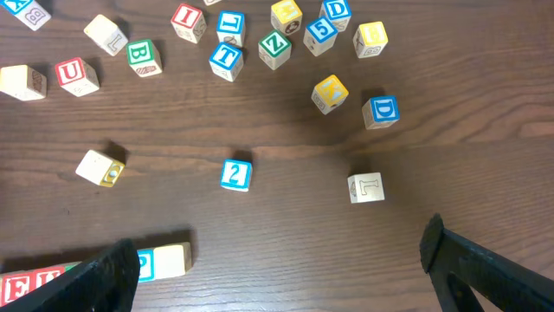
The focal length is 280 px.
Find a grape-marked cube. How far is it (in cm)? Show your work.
Pixel: (379, 109)
Endpoints: (363, 116), (397, 109)
Size in the image = sqrt((397 - 363)^2 + (116 - 109)^2) = 35 px
Actual size ≈ 4.0 cm
Depth = focal length * actual size / size in the image = 280 * 4.0 / 35 = 32.0 cm
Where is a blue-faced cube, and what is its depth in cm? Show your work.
Pixel: (237, 169)
Endpoints: (233, 190), (238, 160)
Size in the image = sqrt((238 - 233)^2 + (190 - 160)^2) = 30 px
Actual size ≈ 3.3 cm
Depth = focal length * actual size / size in the image = 280 * 3.3 / 30 = 30.8 cm
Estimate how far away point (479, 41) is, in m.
0.378
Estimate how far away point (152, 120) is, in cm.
34.7
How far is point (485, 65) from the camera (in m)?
0.371
